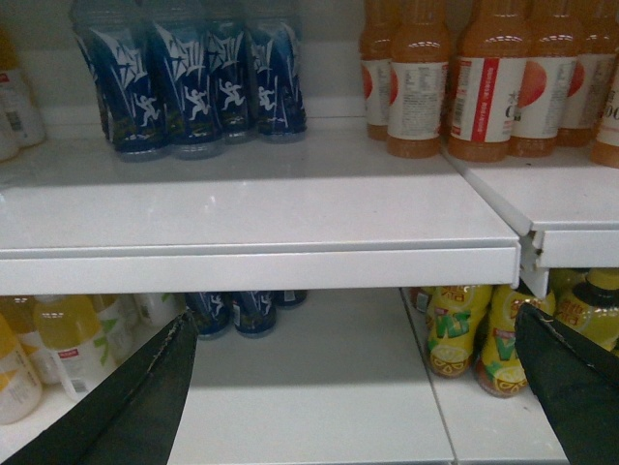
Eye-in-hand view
- sensor-to-spot at 210,147 distance: 477 mm.
- the spot at 529,135 observed depth: 427 mm.
- nearest pick (the spot at 603,308, the spot at 72,165): The spot at 603,308.
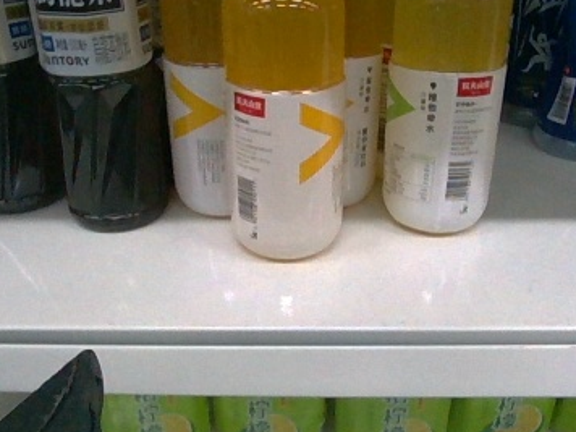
- sensor-to-spot at 73,389 distance: 89 mm.
- the spot at 324,279 observed depth: 359 mm.
